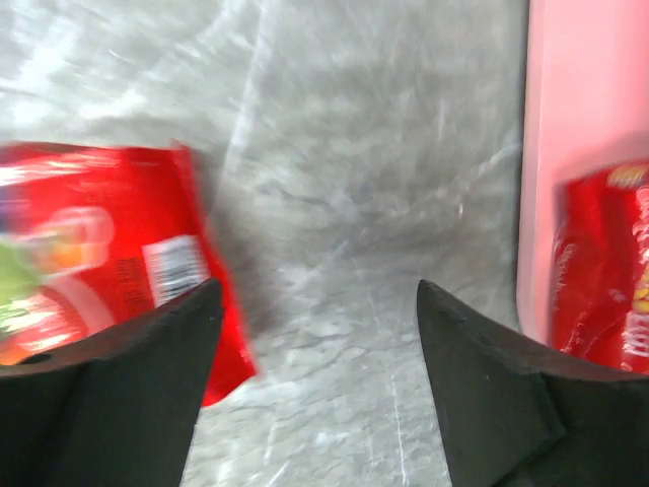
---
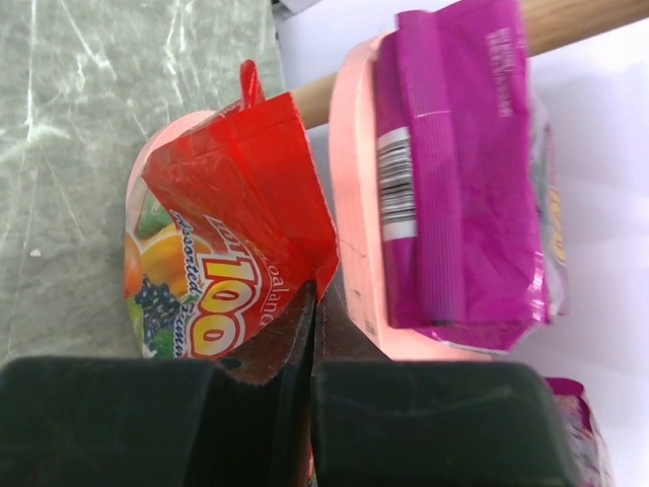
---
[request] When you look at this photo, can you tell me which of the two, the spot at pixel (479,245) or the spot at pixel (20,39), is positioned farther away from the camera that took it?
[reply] The spot at pixel (20,39)
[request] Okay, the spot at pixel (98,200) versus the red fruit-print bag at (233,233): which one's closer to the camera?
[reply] The red fruit-print bag at (233,233)
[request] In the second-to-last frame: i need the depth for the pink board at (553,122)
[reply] 0.252 meters
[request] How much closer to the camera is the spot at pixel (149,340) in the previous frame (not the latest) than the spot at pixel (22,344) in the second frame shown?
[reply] 0.132 meters
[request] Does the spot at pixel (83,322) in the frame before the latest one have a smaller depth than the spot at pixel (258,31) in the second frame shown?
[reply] Yep
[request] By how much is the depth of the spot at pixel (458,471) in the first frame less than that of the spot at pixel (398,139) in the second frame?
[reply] 0.066 meters
